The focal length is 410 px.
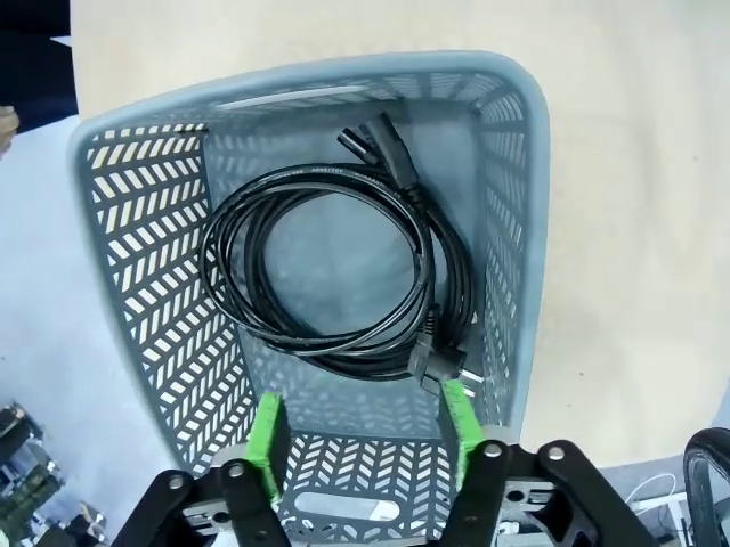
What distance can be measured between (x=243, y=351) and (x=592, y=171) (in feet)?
1.021

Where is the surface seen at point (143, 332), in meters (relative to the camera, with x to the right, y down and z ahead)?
(-0.139, 0.024, 0.224)

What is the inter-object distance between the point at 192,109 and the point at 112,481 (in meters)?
2.991

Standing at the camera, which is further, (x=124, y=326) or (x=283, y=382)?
(x=283, y=382)

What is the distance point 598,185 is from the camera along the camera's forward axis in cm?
24.5

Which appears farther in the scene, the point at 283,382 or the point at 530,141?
the point at 283,382

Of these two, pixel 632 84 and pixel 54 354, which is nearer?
pixel 632 84

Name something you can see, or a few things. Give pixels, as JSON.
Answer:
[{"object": "coiled black cable", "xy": [342, 342]}]

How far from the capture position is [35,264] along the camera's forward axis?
1513 mm

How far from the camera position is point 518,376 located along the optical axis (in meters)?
0.171

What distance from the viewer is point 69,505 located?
269.7 centimetres

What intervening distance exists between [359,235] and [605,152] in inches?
7.13

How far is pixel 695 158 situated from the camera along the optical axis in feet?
0.723

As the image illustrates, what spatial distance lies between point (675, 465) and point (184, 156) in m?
2.143

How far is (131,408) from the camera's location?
5.932ft

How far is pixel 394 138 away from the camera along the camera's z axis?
0.243 m

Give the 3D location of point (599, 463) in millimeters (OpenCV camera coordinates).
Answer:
(232, 173, 350)

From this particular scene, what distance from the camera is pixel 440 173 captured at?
25.9 cm
